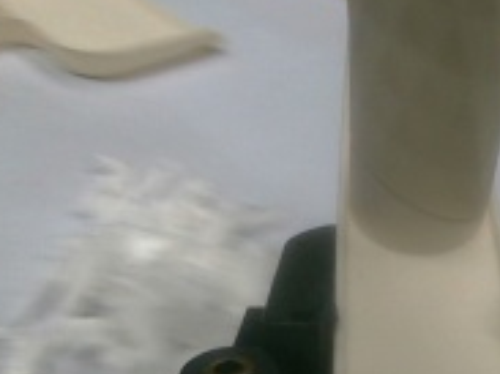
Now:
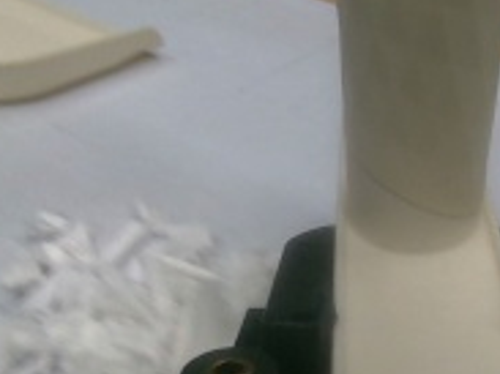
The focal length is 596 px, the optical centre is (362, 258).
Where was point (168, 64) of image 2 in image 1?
[227, 57]
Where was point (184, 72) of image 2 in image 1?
[236, 65]
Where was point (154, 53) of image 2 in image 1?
[216, 48]
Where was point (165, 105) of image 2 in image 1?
[213, 90]
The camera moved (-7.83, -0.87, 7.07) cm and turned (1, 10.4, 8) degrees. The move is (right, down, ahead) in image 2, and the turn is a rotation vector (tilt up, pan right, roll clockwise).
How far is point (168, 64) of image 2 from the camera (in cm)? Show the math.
Match in image 1: (227, 57)
Lens distortion: small
With the camera's turn undone = (227, 57) rotated by (-1, -10.4, -8) degrees = (80, 86)
Shift in x = 80 - 168 = -88 px
Pixels from centre = 80 - 362 = -282 px
Depth = (focal length · move right - pixels from centre · move ahead) / shift = (596 · (-7.83) - (-282) · 7.07) / (-88) = (-4666.68 - (-1993.74)) / (-88) = -2672.94 / (-88) = 30.4 cm
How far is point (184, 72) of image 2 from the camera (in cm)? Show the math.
Match in image 1: (236, 65)
Lens distortion: small
With the camera's turn undone = (236, 65) rotated by (-1, -10.4, -8) degrees = (91, 93)
Shift in x = 91 - 184 = -93 px
Pixels from centre = 91 - 362 = -271 px
Depth = (focal length · move right - pixels from centre · move ahead) / shift = (596 · (-7.83) - (-271) · 7.07) / (-93) = (-4666.68 - (-1915.97)) / (-93) = -2750.71 / (-93) = 29.6 cm
